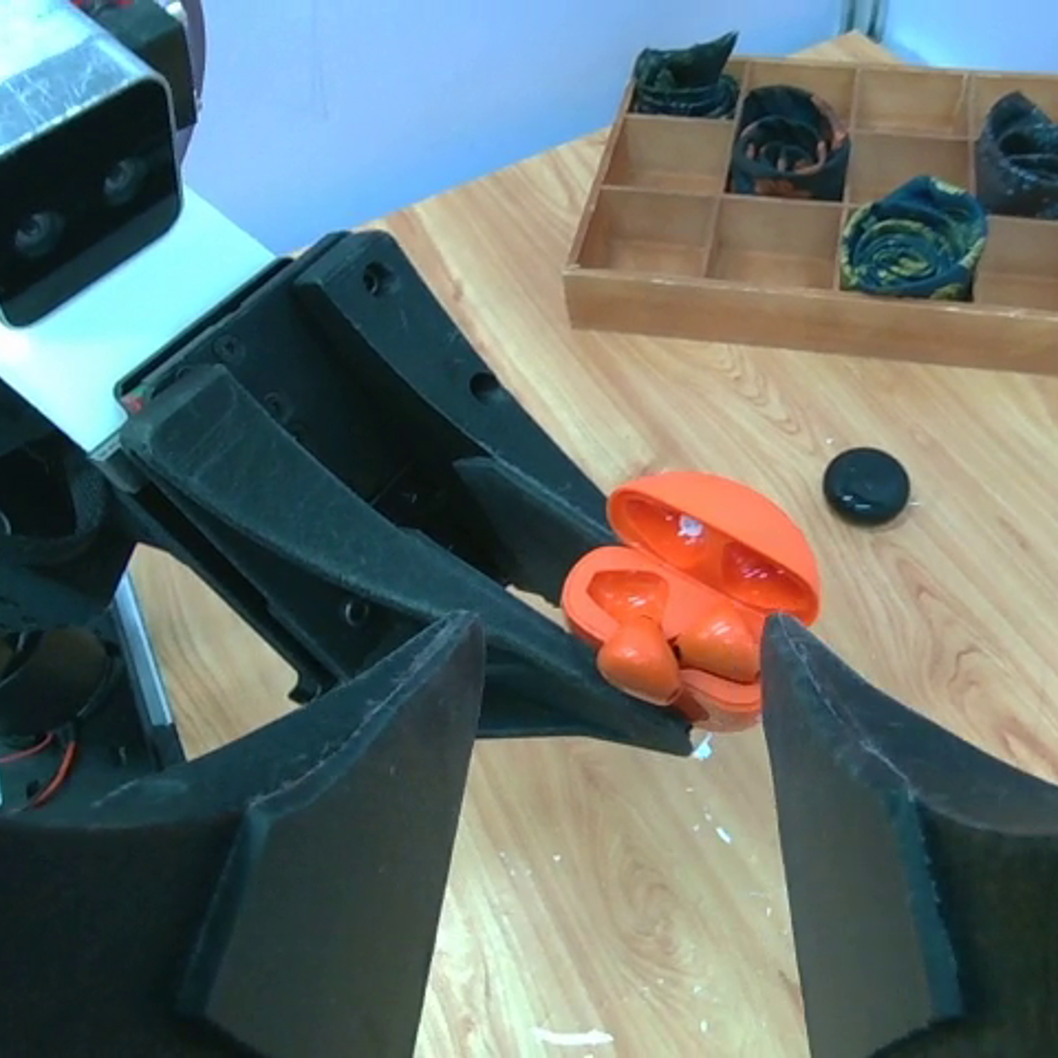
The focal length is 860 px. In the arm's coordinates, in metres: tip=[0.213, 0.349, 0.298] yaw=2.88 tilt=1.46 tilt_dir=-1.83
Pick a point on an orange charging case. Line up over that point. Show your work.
Orange charging case: pixel (671, 605)
Going straight down, the gripper lands at: (626, 683)
Gap right in the image ≈ 0.009 m
Gap up in the image ≈ 0.015 m
Image right, in the arm's axes = (cos(yaw), sin(yaw)) = (cos(2.88), sin(2.88)) = (-0.966, 0.259)
Image up, in the arm's axes = (-sin(yaw), cos(yaw)) = (-0.259, -0.966)
Move = gap right · image right + gap up · image up = 0.009 · (-0.966, 0.259) + 0.015 · (-0.259, -0.966) = (-0.013, -0.012) m
New position = tip + move = (0.213, 0.349) + (-0.013, -0.012) = (0.200, 0.337) m
Distance to move = √((-0.013)² + (-0.012)²) = 0.018 m
Already lined up (within 0.02 m)? 0.018 < 0.02, so yes
